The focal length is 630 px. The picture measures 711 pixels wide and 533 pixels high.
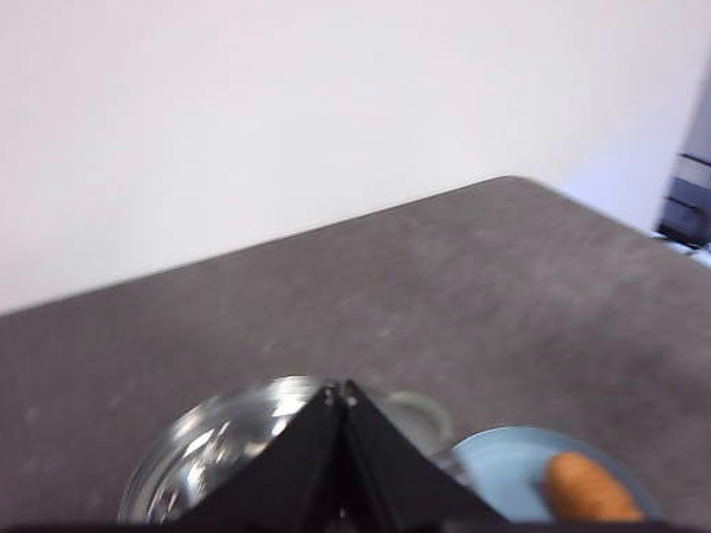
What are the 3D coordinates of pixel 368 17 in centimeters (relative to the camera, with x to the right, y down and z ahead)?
(1.8, -35.5, 90.5)

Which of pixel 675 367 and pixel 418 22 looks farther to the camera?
pixel 418 22

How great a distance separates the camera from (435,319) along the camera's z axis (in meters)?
0.842

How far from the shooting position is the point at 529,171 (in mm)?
1325

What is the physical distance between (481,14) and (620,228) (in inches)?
16.99

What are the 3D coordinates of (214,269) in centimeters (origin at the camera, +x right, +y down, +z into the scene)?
(-20.4, 0.5, 90.7)

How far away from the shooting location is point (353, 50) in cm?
91.7

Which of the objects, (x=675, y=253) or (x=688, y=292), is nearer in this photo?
(x=688, y=292)

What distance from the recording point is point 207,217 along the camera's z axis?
0.913m

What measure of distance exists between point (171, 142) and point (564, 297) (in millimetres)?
584

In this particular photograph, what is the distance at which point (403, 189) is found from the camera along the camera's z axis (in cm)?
112.8

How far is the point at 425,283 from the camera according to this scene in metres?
0.917

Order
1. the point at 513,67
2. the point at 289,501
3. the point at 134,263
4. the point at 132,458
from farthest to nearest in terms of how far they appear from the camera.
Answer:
the point at 513,67 → the point at 134,263 → the point at 132,458 → the point at 289,501

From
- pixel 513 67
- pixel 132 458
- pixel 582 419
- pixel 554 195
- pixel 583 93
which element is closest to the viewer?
pixel 132 458

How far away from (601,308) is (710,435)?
0.764ft

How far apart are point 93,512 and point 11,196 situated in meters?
0.389

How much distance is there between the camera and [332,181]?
3.348ft

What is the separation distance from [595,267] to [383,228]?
0.335m

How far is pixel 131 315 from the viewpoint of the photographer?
2.633 ft

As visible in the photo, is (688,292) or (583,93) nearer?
(688,292)

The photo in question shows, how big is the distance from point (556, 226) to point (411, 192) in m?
0.257

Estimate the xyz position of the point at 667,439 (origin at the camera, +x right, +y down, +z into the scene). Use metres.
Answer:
(0.336, 0.187, 0.692)

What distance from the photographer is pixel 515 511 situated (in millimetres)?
594
